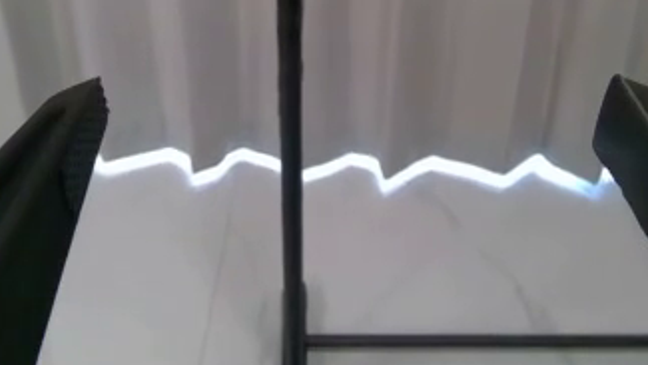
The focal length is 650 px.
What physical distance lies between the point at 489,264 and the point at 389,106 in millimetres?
349

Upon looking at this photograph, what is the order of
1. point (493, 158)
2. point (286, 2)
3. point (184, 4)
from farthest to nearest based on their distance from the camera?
point (493, 158), point (184, 4), point (286, 2)

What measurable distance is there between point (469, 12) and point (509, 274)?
478mm

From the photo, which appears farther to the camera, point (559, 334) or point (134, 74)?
point (134, 74)

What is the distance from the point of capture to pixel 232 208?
1.257 meters

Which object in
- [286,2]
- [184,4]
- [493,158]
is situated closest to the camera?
[286,2]

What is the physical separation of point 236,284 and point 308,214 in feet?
0.696

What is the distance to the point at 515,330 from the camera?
1064 mm

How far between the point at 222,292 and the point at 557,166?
0.743 m

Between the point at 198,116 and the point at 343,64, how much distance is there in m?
0.306

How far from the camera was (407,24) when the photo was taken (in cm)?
120.1

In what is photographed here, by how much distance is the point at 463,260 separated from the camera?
3.862ft

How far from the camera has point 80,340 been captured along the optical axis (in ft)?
3.304

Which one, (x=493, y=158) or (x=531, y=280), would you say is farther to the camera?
(x=493, y=158)

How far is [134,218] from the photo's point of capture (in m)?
1.223

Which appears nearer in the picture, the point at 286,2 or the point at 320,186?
the point at 286,2

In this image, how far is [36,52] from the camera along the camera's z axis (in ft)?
3.986

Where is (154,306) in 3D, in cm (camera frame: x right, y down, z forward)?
(-27.7, 19.9, 106.5)

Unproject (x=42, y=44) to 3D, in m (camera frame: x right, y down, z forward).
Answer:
(-0.544, -0.263, 1.211)

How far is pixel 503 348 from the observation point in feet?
3.381

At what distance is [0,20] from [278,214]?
24.81 inches

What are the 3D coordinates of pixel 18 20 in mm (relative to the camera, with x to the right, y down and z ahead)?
(-573, -300, 1168)

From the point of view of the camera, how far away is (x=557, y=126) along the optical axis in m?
1.349
